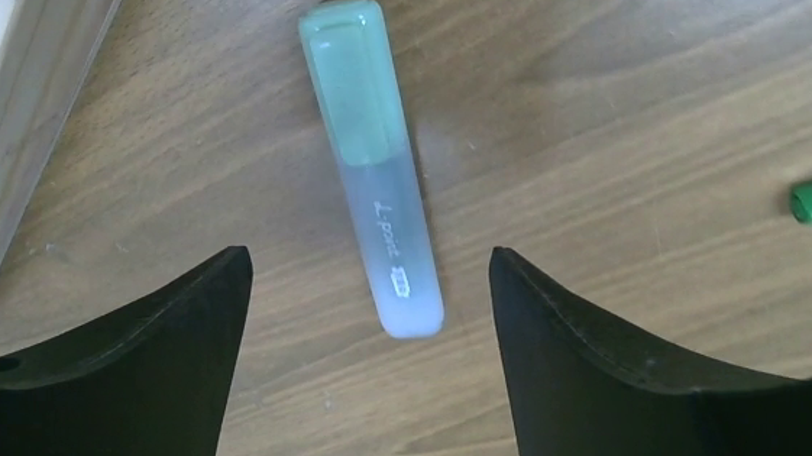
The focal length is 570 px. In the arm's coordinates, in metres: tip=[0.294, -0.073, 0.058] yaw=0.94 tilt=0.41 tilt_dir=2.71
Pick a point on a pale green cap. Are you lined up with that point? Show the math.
Pale green cap: pixel (356, 87)
Where the gripper would land: (380, 206)
Gap right in the image ≈ -0.006 m
Gap up in the image ≈ 0.038 m
Image right, in the arm's axes = (cos(yaw), sin(yaw)) = (cos(0.94), sin(0.94)) = (0.590, 0.808)
Image up, in the arm's axes = (-sin(yaw), cos(yaw)) = (-0.808, 0.590)
Move = gap right × image right + gap up × image up = -0.006 × (0.590, 0.808) + 0.038 × (-0.808, 0.590) = (-0.034, 0.018) m
New position = tip + move = (0.294, -0.073) + (-0.034, 0.018) = (0.260, -0.055) m
Distance to move = √((-0.034)² + 0.018²) = 0.038 m
Lined up (within 0.02 m)? 0.038 ≥ 0.02, so no
